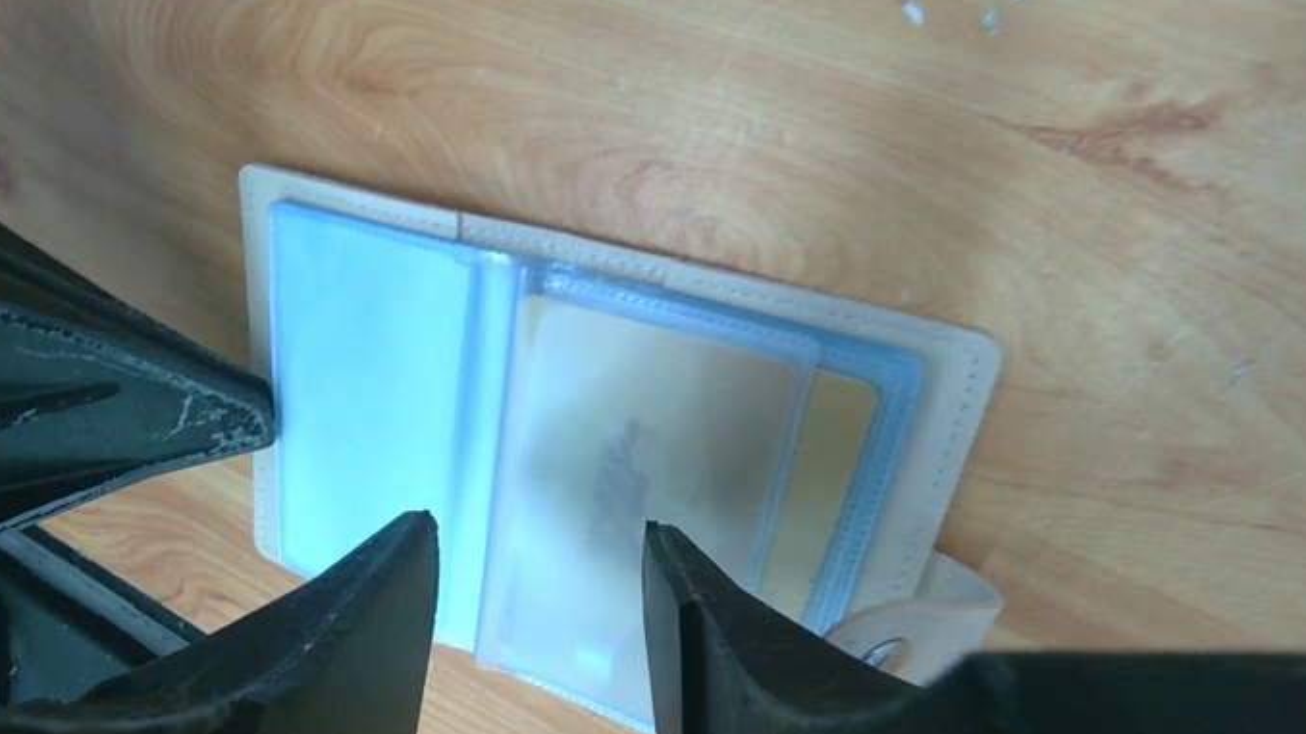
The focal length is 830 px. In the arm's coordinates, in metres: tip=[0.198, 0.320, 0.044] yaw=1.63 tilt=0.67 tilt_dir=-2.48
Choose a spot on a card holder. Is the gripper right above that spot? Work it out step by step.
Card holder: pixel (540, 382)
Where the gripper would land: (589, 486)
Offset right in the image: about -0.011 m
Offset up in the image: about 0.022 m
Image right, in the arm's axes = (cos(yaw), sin(yaw)) = (cos(1.63), sin(1.63)) = (-0.059, 0.998)
Image up, in the arm's axes = (-sin(yaw), cos(yaw)) = (-0.998, -0.059)
Move = offset right * image right + offset up * image up = -0.011 * (-0.059, 0.998) + 0.022 * (-0.998, -0.059) = (-0.021, -0.012) m
Target = tip + move = (0.198, 0.320) + (-0.021, -0.012) = (0.177, 0.308) m
Length of the move = sqrt((-0.021)^2 + (-0.012)^2) = 0.024 m
Lined up (within 0.02 m)? 0.024 >= 0.02, so no
